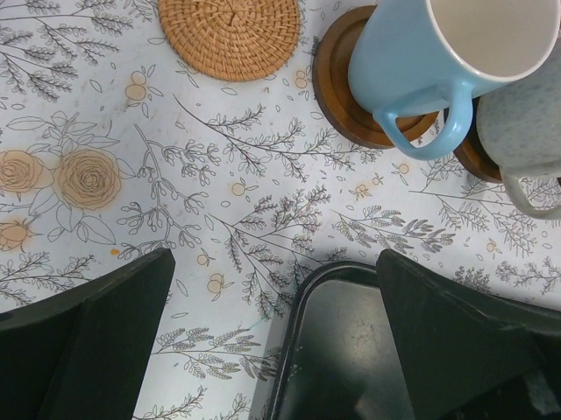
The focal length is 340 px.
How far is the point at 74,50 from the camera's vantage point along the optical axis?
0.216m

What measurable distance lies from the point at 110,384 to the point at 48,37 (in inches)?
8.72

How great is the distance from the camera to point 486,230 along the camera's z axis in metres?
0.292

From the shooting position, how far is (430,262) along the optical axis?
0.278 m

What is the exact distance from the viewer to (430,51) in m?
0.161

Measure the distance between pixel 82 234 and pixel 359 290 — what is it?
197 millimetres

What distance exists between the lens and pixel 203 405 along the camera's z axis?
0.230 m

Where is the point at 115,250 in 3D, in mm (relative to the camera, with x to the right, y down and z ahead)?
(-108, 23, 219)

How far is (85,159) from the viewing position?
216 mm

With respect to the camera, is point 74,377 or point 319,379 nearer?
point 74,377

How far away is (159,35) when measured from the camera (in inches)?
9.01

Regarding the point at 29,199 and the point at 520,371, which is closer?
the point at 520,371

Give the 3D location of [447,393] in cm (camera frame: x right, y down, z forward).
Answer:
(4.4, 4.8, 9.1)

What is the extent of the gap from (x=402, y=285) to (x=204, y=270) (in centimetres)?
14.7

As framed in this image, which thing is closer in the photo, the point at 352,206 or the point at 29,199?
the point at 29,199

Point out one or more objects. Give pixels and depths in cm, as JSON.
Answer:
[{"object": "light blue cup", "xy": [438, 52], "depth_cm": 15.8}, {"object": "dark brown coaster", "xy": [338, 96], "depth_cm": 25.1}]

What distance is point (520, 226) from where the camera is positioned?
11.87 inches

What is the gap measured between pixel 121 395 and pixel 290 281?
0.508 feet
